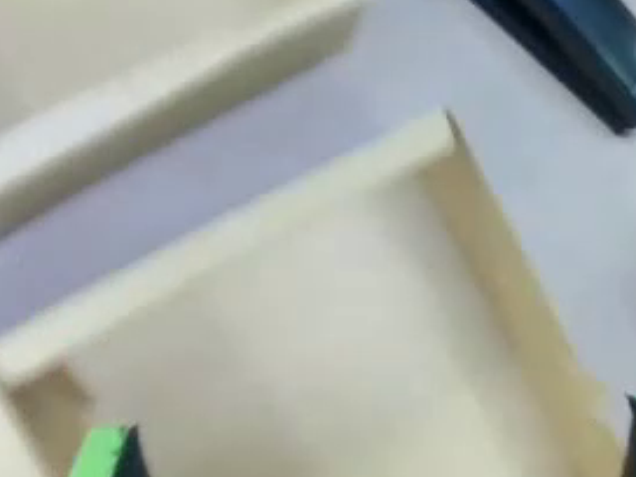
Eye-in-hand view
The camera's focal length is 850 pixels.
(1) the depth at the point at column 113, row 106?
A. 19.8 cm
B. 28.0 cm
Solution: B
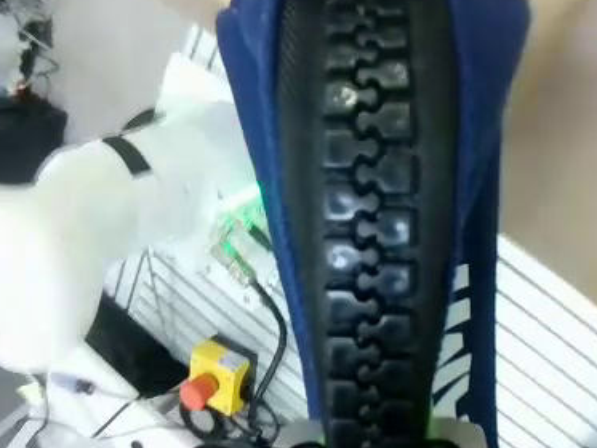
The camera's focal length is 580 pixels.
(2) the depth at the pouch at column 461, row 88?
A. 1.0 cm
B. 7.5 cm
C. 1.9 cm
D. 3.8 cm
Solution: B
